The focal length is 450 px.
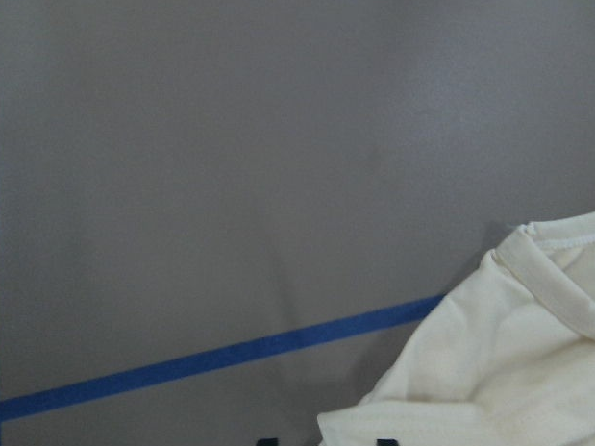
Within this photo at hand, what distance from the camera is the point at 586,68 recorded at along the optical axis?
0.877 feet

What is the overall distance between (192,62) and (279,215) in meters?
0.116

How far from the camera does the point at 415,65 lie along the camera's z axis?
27.2cm

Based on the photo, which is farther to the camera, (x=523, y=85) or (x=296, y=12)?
(x=296, y=12)

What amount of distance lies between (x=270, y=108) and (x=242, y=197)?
59mm

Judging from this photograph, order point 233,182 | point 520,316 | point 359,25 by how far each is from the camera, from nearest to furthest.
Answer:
1. point 520,316
2. point 233,182
3. point 359,25

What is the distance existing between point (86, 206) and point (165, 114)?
7.1cm

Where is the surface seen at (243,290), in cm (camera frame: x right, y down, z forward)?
(-2.8, 3.6, 23.5)

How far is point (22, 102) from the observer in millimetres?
276

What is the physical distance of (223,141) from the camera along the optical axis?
10.32 inches

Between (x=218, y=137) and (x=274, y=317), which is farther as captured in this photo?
(x=218, y=137)

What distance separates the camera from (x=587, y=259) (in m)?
0.234

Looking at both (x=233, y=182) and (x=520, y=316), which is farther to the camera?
(x=233, y=182)

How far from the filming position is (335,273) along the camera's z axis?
236 millimetres

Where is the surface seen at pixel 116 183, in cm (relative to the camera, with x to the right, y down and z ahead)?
(-10.4, -2.3, 25.7)

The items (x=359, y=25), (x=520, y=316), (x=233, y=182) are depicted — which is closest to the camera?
(x=520, y=316)

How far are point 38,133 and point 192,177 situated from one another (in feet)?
0.330

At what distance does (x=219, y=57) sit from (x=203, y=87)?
0.94 inches

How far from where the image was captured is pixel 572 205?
0.797ft

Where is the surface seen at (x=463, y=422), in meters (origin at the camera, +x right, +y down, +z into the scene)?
(0.079, 0.095, 0.211)

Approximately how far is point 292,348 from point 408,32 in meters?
0.203

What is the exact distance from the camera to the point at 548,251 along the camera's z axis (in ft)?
0.772

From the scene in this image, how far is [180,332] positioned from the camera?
230 mm
